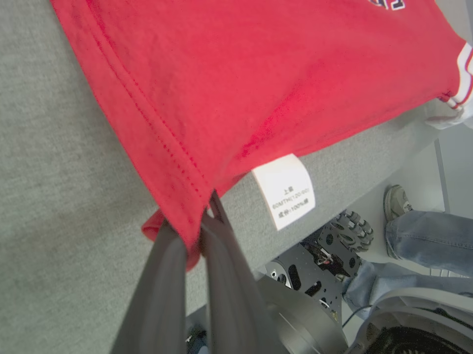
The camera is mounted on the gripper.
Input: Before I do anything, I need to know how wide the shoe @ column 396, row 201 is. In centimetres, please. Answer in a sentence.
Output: The span of the shoe @ column 396, row 201 from edge to edge is 13.7 centimetres.
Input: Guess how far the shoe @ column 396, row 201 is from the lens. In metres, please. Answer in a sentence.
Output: The z-distance from the camera to the shoe @ column 396, row 201 is 1.199 metres.
